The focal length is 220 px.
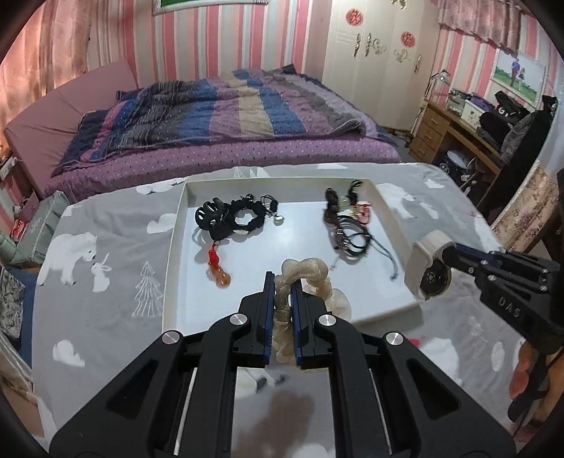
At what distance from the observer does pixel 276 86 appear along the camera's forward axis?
5.267 feet

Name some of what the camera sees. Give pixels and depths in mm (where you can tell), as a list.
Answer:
- cream braided flower bracelet [306, 274]
- white tray [178, 246]: 267 mm

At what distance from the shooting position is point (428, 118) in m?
1.78

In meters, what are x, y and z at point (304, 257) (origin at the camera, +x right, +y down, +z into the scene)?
(0.031, 0.044, 0.290)

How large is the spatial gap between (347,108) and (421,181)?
1.09 m

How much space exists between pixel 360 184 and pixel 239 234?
225 millimetres

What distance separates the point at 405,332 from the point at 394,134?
10.055 feet

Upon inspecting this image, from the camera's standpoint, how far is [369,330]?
8.94 inches

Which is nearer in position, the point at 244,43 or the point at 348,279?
the point at 348,279

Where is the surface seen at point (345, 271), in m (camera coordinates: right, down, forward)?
(0.086, 0.063, 0.281)

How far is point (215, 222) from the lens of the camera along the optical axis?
283 mm

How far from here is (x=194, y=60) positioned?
74.27 inches

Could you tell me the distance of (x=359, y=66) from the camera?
182.6 cm

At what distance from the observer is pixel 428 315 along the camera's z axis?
24.0 cm

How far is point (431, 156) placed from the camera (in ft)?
6.17

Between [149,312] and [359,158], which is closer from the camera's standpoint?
[149,312]

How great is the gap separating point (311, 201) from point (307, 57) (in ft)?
8.90

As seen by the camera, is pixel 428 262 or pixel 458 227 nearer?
pixel 428 262
